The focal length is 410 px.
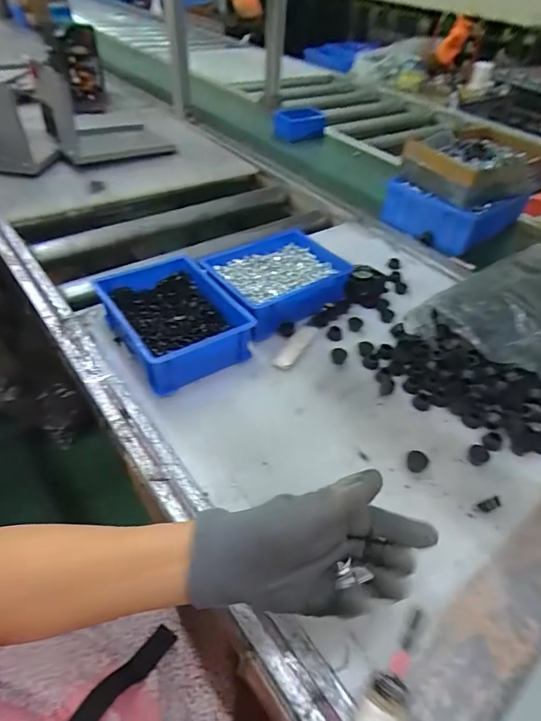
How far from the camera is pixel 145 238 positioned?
0.919 metres

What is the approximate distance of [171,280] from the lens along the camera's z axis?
63.5 cm

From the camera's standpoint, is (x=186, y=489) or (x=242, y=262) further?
(x=242, y=262)

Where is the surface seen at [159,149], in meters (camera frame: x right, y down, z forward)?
(-0.303, -0.573, 1.185)

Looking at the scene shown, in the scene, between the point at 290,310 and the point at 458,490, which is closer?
the point at 458,490

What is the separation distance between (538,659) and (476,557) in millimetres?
88

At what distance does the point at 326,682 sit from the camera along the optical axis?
0.309 meters

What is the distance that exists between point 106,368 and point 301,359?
0.264m

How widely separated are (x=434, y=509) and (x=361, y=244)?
2.020 ft

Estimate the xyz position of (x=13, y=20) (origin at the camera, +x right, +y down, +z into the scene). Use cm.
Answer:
(-105.7, -139.4, 183.2)

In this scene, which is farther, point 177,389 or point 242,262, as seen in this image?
point 242,262

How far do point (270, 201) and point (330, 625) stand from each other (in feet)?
3.206

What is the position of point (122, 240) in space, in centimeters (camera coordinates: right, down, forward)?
(-31.3, -25.2, 90.4)

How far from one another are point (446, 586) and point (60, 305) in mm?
627

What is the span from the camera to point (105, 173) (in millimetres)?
1053

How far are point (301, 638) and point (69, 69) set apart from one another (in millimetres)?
1517

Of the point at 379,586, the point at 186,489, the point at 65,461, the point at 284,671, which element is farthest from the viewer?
the point at 65,461

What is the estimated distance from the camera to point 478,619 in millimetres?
348

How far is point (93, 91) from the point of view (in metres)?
1.391

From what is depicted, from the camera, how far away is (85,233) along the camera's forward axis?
32.97 inches

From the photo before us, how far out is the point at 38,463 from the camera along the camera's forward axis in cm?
135.5

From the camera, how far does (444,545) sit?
39.8 centimetres

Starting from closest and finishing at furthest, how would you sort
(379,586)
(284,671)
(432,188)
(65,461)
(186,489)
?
(379,586) → (284,671) → (186,489) → (432,188) → (65,461)
